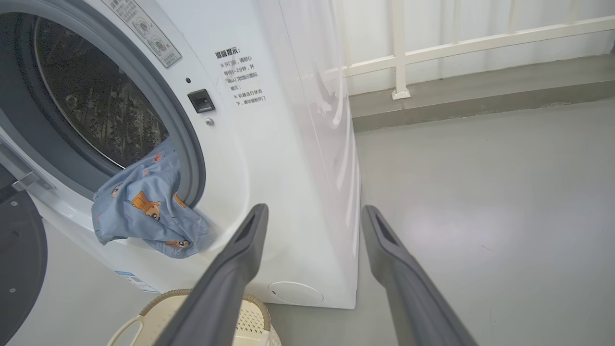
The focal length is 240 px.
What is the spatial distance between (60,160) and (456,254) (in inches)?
30.48

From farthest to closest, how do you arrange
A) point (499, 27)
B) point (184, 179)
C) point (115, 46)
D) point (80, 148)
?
point (499, 27) → point (80, 148) → point (184, 179) → point (115, 46)

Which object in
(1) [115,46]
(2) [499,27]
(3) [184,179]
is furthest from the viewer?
(2) [499,27]

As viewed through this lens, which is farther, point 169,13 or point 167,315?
point 167,315

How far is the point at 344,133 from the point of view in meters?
0.49

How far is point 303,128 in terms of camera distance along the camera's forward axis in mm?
230

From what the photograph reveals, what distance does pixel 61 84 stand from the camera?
0.38 metres

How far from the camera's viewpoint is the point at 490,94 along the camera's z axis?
2.672ft

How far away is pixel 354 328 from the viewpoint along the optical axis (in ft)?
1.44

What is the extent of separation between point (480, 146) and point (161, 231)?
0.89m

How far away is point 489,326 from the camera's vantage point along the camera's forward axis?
37.9cm

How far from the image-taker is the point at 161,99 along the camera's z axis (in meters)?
0.24

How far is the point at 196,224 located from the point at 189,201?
0.129ft

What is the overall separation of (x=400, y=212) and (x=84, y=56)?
0.78m

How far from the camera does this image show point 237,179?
0.29m

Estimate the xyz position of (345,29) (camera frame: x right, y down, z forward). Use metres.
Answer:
(0.135, -0.530, 0.851)

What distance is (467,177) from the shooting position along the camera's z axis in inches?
26.02

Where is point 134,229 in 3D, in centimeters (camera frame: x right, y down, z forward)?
(-25.1, 8.2, 32.7)

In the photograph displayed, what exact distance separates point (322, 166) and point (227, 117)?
12.4 centimetres

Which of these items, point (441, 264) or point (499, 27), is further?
point (499, 27)

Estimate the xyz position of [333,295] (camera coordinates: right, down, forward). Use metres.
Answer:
(0.044, 0.222, 0.421)

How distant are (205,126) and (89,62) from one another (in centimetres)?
39.2

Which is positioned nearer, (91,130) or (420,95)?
(91,130)
